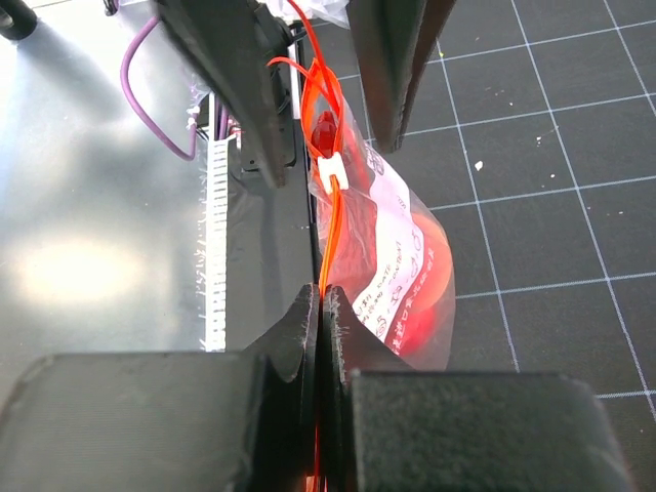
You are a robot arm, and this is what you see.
> Is the white printed label on the gripper's line, within 3 cm? Yes or no?
no
> What lateral offset separates the small white plastic clip near (331, 166) from the gripper's fingertips in centimetres? Leave out the unit. Count left as positive.
-0.3
> Along the approach direction, how far is the white printed label past the fingertips in centimetres? Leave out the unit.
5.1
> Along the approach direction, how far must the gripper still advance to reach the small white plastic clip near (331, 166) in centimetres? Leave out the unit.
4.9
